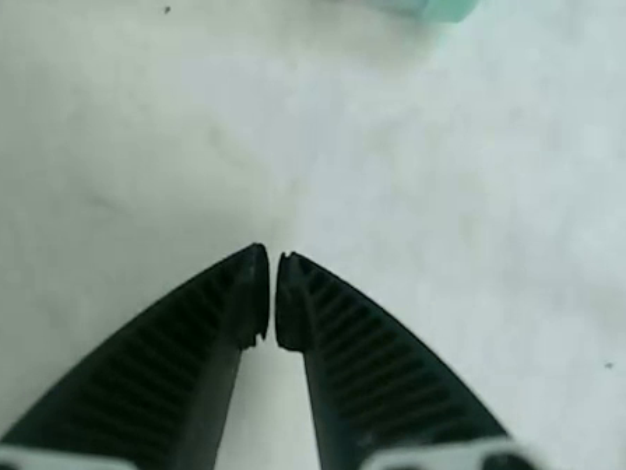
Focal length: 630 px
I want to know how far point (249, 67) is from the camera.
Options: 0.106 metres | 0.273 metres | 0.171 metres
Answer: 0.171 metres
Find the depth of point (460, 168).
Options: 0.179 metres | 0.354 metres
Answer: 0.179 metres
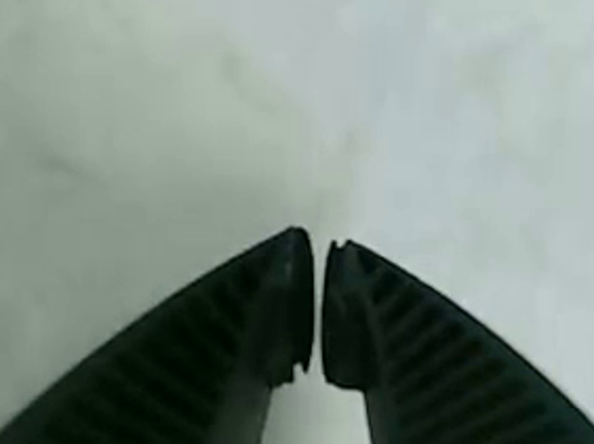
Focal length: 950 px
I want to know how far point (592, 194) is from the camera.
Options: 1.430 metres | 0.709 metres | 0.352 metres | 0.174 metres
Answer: 0.174 metres
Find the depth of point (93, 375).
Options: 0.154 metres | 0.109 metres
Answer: 0.109 metres
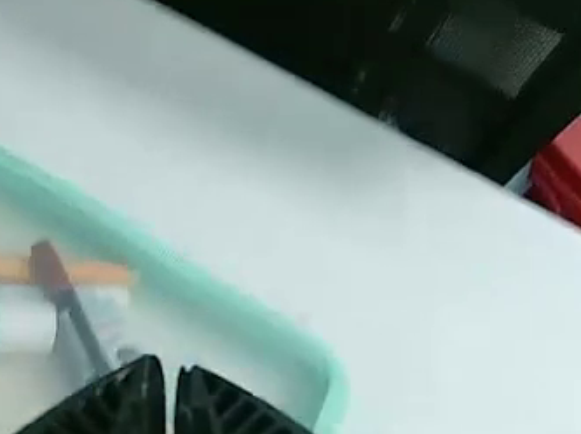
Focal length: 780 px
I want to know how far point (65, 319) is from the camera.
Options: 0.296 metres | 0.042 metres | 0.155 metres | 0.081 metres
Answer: 0.296 metres
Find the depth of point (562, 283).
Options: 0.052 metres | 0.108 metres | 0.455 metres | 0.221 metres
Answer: 0.455 metres
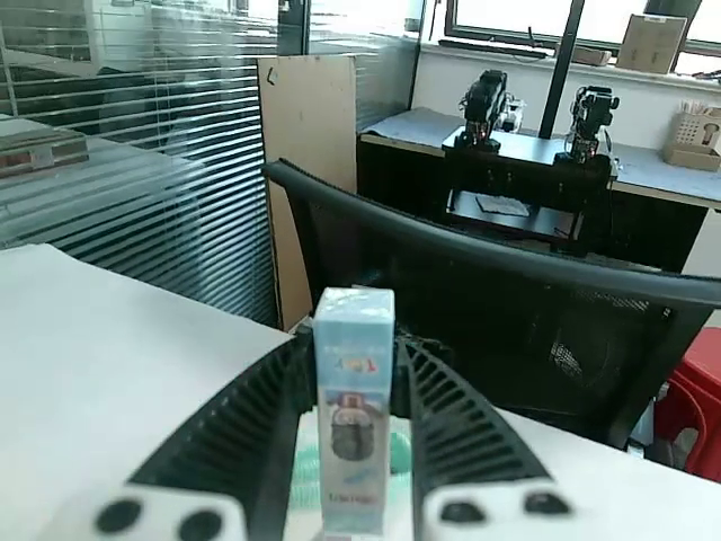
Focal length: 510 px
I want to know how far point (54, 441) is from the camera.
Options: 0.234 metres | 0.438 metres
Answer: 0.438 metres
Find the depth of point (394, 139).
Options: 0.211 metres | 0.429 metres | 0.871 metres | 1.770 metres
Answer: 1.770 metres
